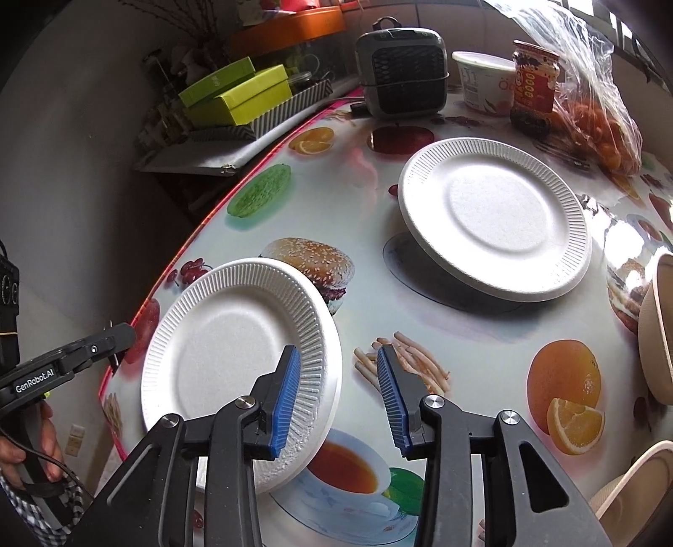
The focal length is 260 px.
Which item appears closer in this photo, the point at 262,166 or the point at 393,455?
the point at 393,455

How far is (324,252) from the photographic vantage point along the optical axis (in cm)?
20.4

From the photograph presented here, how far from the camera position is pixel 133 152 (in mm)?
648

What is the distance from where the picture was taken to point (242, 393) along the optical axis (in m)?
0.16

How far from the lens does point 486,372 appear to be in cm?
12.7

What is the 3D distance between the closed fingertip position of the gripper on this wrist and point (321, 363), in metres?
0.01

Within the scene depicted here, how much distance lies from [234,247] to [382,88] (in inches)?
10.27

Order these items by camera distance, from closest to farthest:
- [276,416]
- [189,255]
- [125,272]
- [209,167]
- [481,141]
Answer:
[276,416], [481,141], [189,255], [209,167], [125,272]

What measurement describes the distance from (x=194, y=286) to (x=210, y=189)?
764 millimetres

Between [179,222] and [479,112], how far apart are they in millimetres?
1109

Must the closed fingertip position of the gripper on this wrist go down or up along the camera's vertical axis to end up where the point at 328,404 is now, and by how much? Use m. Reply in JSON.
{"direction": "down", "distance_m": 0.024}

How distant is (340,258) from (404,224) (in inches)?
2.32

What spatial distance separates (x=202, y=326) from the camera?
0.20 m

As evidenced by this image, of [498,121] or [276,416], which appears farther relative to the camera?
[498,121]

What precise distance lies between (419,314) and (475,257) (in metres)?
0.06

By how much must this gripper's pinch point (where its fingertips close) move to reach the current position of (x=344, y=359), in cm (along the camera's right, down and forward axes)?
(0.4, 0.9, 2.6)

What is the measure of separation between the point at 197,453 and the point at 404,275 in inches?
6.22

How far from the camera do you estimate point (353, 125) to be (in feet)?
1.03

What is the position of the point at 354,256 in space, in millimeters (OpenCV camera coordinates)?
(14, -22, 194)

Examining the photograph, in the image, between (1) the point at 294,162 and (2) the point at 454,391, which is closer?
(2) the point at 454,391

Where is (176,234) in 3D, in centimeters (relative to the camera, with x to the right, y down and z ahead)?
(-69.1, -21.9, 95.3)

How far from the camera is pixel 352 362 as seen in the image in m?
0.15

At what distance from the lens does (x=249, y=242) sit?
0.23m

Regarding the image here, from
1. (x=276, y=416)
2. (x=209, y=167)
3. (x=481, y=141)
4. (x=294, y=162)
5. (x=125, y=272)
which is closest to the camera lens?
(x=276, y=416)

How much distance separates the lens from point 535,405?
0.11 m

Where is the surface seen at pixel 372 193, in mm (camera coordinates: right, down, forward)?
(34, -84, 226)

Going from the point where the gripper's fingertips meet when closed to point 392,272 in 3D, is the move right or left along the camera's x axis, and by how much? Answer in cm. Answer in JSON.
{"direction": "right", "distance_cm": 3.8}
